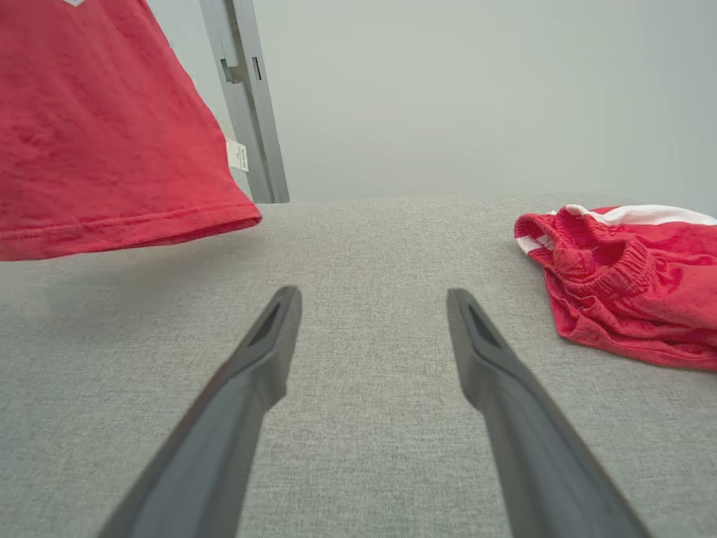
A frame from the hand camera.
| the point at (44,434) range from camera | 20 cm |
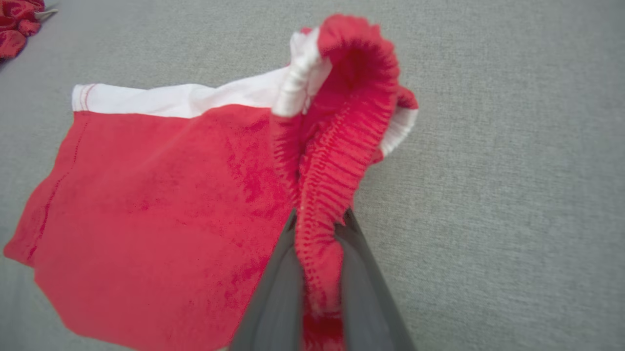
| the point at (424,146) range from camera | 15 cm |
